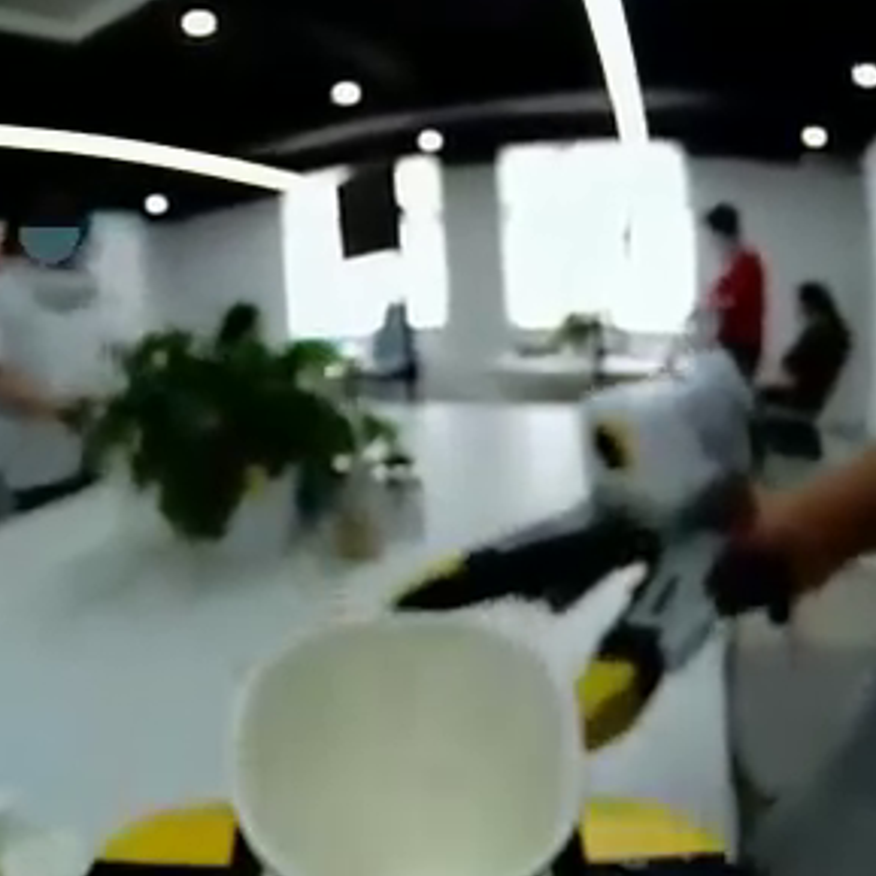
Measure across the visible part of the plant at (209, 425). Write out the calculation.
True span ≈ 30.0 cm
Opposite edges: (125, 460), (344, 371)
Apparent span = √((344 − 125)² + (460 − 371)²) = 236 px
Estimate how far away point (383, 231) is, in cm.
195.5
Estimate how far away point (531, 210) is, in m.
4.806
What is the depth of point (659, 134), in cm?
416.2
